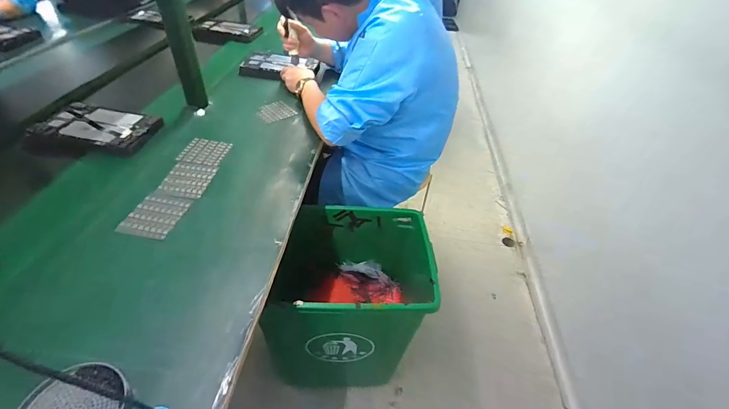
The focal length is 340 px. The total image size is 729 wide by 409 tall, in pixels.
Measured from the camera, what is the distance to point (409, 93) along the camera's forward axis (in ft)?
2.553

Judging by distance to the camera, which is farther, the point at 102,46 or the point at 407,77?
the point at 102,46

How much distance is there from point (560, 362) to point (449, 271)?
574 millimetres

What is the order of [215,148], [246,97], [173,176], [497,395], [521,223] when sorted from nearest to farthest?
[173,176] < [215,148] < [246,97] < [497,395] < [521,223]

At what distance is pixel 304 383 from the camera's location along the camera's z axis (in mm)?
1015

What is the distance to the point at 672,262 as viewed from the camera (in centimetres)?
50.9

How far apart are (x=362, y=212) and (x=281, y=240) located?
33.4 cm

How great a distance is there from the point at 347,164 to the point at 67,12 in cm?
134.3

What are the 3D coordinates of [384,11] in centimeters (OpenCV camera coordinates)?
(4.6, -43.5, 75.7)

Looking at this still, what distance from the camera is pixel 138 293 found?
21.78 inches

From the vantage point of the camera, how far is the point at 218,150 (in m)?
0.804

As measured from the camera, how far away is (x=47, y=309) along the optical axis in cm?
50.8

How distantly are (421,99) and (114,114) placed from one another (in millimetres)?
769

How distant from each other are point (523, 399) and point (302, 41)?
135.9cm

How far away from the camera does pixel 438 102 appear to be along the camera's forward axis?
879 mm

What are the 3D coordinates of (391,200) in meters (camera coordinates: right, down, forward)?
(0.086, -0.014, 1.083)

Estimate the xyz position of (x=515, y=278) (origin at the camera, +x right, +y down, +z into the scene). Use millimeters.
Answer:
(603, 297, 1341)

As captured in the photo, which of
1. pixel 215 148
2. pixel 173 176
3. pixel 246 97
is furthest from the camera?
pixel 246 97

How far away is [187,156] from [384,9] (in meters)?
0.559

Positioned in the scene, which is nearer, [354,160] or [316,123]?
[316,123]

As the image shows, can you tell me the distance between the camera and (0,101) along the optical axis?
941 millimetres

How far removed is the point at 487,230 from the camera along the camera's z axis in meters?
1.465

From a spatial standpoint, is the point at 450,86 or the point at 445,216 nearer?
the point at 450,86
